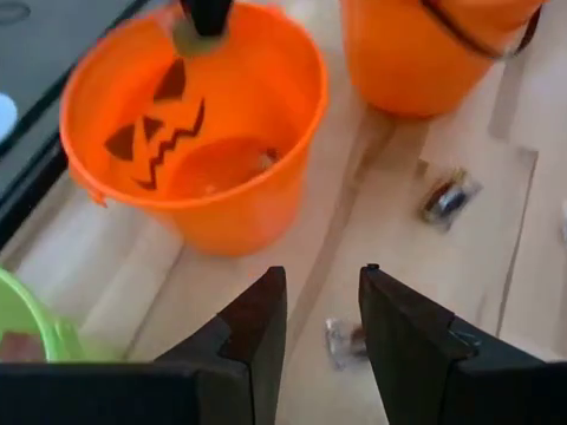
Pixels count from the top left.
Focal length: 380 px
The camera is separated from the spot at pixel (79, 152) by 20cm.
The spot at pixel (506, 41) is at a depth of 23cm.
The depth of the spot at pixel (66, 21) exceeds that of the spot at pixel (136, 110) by 155cm.
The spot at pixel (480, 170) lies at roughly 30cm from the camera.
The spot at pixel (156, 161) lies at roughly 30cm from the camera.
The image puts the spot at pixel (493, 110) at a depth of 33cm.
